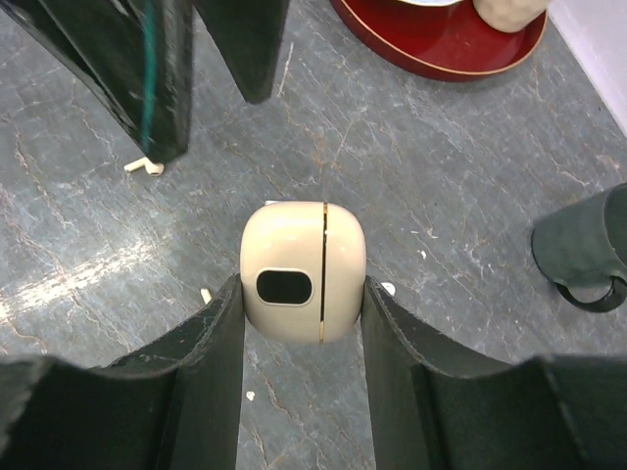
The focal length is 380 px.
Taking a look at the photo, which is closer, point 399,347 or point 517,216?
point 399,347

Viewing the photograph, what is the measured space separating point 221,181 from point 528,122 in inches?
14.42

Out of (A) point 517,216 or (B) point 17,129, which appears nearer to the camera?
(B) point 17,129

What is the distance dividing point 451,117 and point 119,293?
375 millimetres

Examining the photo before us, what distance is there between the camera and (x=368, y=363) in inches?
4.95

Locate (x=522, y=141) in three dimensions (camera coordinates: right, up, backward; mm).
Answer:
(246, 110, -442)

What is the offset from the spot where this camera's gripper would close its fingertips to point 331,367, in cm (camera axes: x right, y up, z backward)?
(1.9, -9.1, -17.4)

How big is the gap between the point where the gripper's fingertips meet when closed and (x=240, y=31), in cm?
12.3

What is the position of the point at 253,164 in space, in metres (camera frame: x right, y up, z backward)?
(-0.054, 0.066, -0.353)

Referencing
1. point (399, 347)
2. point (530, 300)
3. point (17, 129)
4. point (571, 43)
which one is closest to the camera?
point (399, 347)

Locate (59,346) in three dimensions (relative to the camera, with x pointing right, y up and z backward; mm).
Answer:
(-185, -81, -278)

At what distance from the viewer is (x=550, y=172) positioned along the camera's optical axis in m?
0.440

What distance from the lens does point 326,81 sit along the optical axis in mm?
396

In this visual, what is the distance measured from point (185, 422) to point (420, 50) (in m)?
0.463

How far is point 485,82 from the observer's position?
17.77 inches

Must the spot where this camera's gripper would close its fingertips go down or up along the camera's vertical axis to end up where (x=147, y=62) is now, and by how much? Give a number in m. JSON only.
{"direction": "up", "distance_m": 0.065}

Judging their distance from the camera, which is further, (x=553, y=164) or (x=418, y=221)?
(x=553, y=164)

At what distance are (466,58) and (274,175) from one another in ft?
0.926

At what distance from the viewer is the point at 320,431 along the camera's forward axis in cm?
30.8

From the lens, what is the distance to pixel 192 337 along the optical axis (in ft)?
0.297

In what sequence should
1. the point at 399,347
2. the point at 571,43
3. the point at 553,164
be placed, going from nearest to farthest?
1. the point at 399,347
2. the point at 553,164
3. the point at 571,43

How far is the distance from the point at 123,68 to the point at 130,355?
2.86 inches

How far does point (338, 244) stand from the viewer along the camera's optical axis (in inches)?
4.99

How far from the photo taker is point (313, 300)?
131mm

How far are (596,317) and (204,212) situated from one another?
0.417 m

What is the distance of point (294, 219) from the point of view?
12.8 centimetres

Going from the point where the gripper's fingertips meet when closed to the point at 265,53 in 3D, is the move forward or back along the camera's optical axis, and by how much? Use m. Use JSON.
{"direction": "forward", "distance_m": 0.031}
